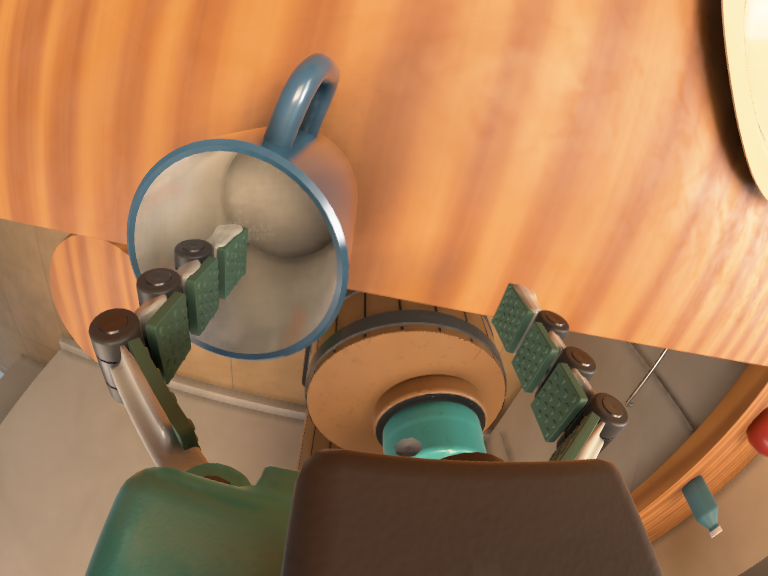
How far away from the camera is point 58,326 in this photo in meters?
1.420

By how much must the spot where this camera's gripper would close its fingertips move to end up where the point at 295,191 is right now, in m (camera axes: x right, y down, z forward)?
(-0.048, -0.051, 0.042)

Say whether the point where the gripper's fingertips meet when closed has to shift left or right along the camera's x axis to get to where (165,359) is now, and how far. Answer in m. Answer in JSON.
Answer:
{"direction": "left", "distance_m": 0.058}

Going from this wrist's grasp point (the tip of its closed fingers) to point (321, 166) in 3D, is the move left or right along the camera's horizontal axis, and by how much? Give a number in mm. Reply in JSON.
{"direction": "left", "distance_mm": 21}

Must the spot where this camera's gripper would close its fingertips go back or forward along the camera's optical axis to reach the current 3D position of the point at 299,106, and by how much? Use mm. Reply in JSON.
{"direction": "back", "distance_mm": 49}

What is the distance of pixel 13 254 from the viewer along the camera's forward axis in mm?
1173

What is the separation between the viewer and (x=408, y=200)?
0.661 feet

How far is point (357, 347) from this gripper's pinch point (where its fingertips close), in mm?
378

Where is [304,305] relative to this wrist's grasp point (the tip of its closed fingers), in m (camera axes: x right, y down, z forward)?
(-0.034, 0.013, 0.008)

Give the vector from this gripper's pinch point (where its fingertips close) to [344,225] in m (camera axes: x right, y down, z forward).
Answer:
(-0.011, -0.017, -0.032)

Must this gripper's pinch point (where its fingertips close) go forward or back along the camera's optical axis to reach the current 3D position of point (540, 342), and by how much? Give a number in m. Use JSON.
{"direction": "back", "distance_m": 0.031}

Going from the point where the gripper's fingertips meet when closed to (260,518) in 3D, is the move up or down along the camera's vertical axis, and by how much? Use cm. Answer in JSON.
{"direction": "down", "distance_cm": 3.3}

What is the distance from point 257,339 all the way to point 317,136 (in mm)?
103

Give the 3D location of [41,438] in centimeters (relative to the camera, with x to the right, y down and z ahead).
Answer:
(-163.5, 71.8, 96.8)

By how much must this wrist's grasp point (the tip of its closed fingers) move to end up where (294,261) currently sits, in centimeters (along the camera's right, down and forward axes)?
(-5.2, -1.1, 5.8)

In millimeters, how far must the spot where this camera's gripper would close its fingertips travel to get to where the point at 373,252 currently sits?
71

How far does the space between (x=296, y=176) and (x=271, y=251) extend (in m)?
0.119

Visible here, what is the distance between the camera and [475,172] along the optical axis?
193 millimetres

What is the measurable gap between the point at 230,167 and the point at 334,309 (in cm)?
12.1

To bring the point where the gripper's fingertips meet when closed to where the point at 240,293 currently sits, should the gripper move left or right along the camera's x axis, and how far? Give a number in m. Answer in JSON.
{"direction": "left", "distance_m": 0.072}
